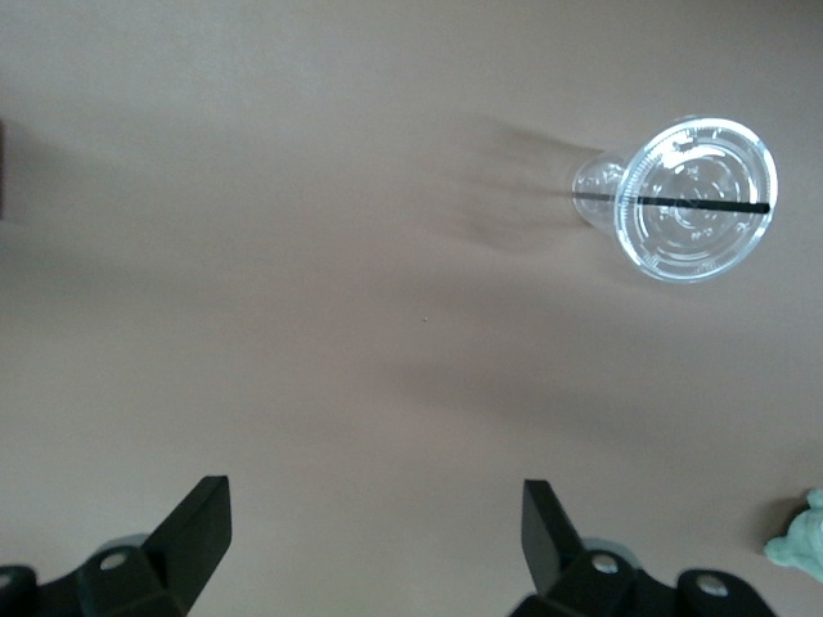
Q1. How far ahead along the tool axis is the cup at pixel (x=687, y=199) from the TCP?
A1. Ignoring sideways offset, the cup at pixel (x=687, y=199) is ahead of the fingertips along the gripper's axis by 14.9 cm.

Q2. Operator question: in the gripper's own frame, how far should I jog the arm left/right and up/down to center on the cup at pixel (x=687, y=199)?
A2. In the gripper's frame, pointing the fingers straight at the cup at pixel (x=687, y=199) calls for a shift of 17.8 cm right and 11.1 cm up.

